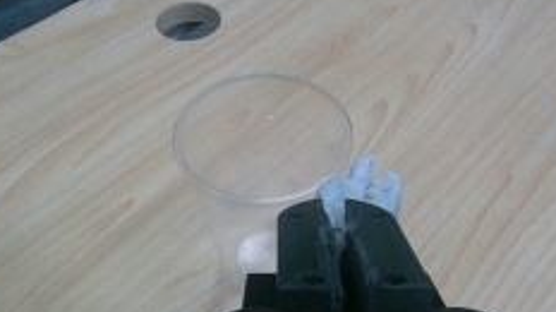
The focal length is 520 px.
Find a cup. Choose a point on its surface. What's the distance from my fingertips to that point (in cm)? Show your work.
Where the fingertips would meet: at (327, 262), depth ~ 11.4 cm
Cup: at (262, 135), depth ~ 24.6 cm
Forward = object depth - fingertip depth = 24.6 - 11.4 = 13.2 cm
Right of the fingertips ~ -1.9 cm
Down from the fingertips ~ -5.1 cm
Distance = sqrt(forward**2 + right**2 + down**2) = sqrt(13.2**2 + (-1.9)**2 + (-5.1)**2) = 14.3 cm
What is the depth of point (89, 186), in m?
0.311
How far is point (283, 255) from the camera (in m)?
0.091
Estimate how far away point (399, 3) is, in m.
0.415
